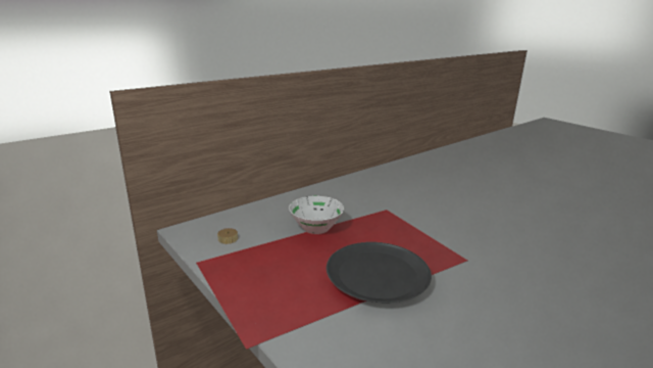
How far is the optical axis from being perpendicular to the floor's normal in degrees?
roughly 23°
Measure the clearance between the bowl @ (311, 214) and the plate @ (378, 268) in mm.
roughly 61mm
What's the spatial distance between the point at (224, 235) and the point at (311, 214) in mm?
roughly 189mm
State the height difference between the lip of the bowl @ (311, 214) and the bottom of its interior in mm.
roughly 40mm
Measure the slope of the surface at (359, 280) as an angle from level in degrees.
roughly 0°
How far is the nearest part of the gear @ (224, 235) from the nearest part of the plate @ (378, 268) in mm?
roughly 192mm
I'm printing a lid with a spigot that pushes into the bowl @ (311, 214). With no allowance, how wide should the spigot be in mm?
roughly 107mm
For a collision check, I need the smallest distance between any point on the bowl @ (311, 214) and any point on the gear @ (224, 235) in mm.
roughly 108mm
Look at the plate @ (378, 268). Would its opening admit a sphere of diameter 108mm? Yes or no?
yes
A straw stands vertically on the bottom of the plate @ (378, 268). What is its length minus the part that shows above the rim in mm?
roughly 10mm
